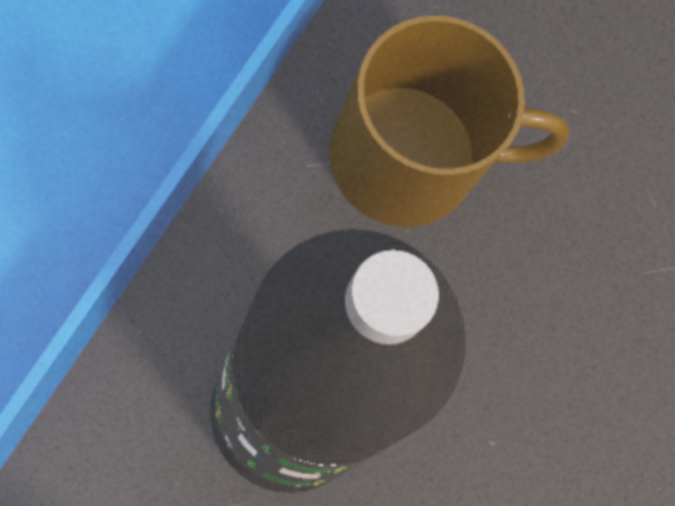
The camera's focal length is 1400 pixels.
Please determine whether the spot at (146, 228) is closer to the camera than the bottle at (336, 361). (Y/N)

N

Need depth of the spot at (359, 186) from the camera. I need it in centimeters.

79.1

The spot at (359, 186) is how far from the bottle at (336, 361), in centimeters?

28.2

Would the spot at (498, 341) be more than 58 centimetres from the camera in this shot? (Y/N)

Y

Compute the norm of the vector from the spot at (146, 228) to the spot at (519, 468). I need it in centimeters.

25.2

What is the depth value of the spot at (392, 53), in centimeters?

77.8

Tell me how far into the scene the spot at (128, 191) sits, measured from the camera. I need it in centimeters.

80.1

Looking at this photo, what's the depth of the spot at (421, 111), in centimeters?

83.9

